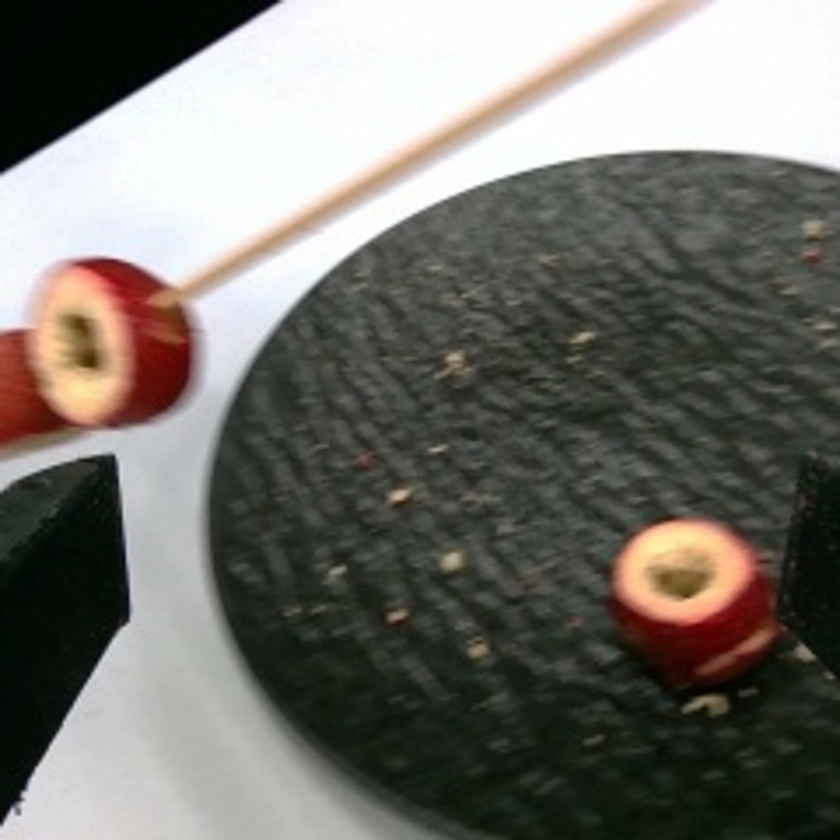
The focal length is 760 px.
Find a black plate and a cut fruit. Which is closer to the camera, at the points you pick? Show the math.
Black plate: pixel (572, 362), depth ≈ 21.6 cm
Cut fruit: pixel (110, 341), depth ≈ 12.7 cm
Compare the depths: 12.7 < 21.6
Closer to the camera: cut fruit
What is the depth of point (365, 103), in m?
0.376
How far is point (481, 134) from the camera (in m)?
0.326
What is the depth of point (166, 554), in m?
0.230
